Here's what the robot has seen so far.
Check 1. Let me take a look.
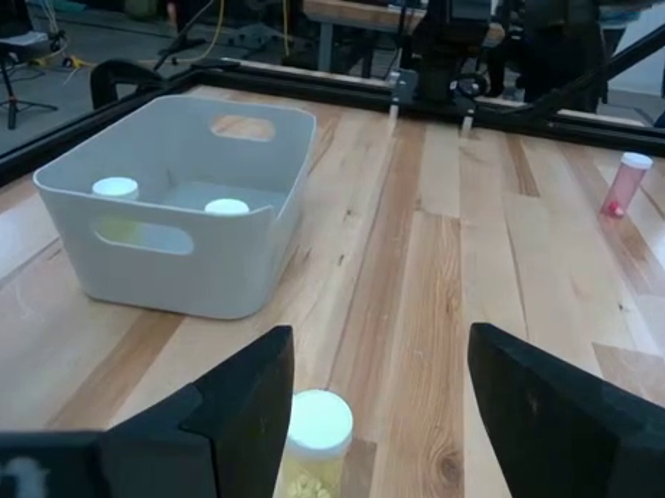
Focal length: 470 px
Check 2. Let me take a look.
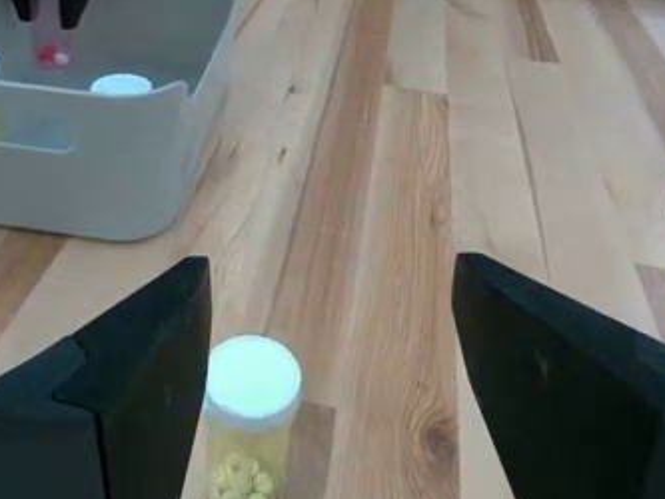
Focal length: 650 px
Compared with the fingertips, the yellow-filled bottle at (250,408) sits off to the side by 1.8 centimeters left.
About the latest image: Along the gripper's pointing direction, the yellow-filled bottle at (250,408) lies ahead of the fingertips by 4.6 centimeters.
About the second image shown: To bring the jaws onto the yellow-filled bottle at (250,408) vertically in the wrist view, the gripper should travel 6.4 centimeters down.
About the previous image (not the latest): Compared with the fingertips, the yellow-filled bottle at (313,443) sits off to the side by 2.2 centimeters left.
